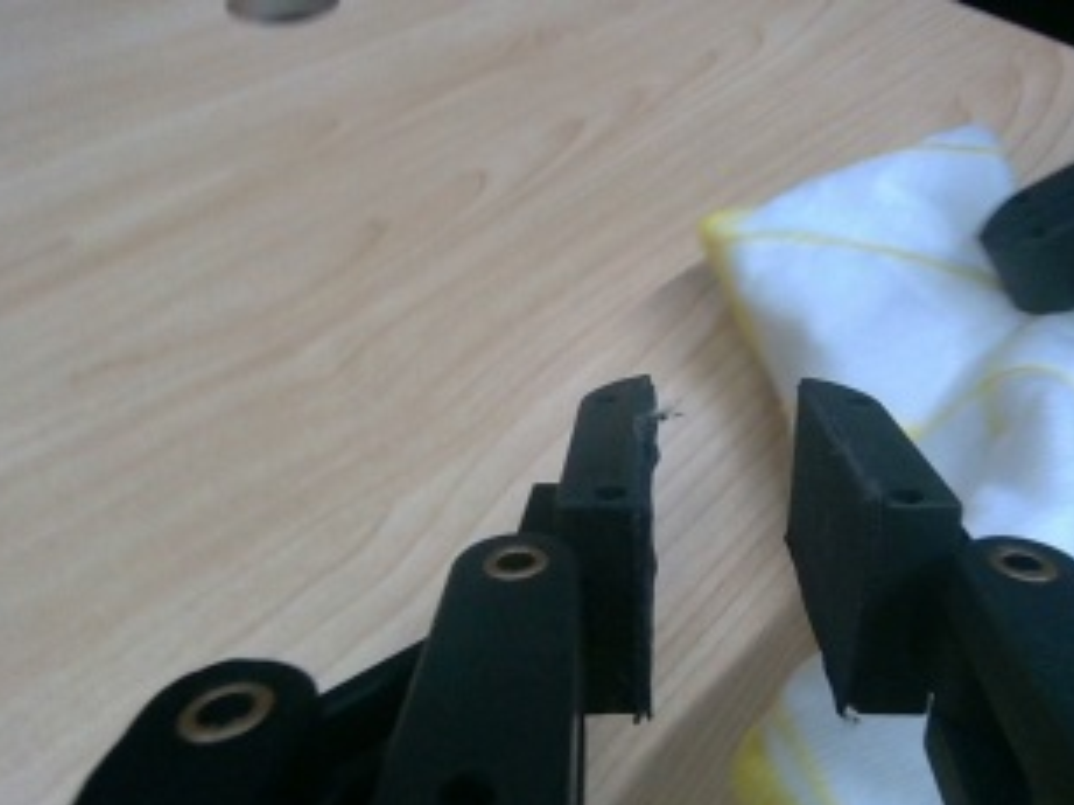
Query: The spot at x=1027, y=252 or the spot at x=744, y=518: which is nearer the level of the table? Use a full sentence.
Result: The one that's lower is the spot at x=744, y=518.
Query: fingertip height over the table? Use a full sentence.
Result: The fingertips are 74 mm off the table.
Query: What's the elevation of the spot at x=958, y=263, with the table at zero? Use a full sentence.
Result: Relative to the table, the height of the spot at x=958, y=263 is 42 mm.
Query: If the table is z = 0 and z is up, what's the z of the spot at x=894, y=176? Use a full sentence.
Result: Measured up from the table, the spot at x=894, y=176 is at 46 mm.
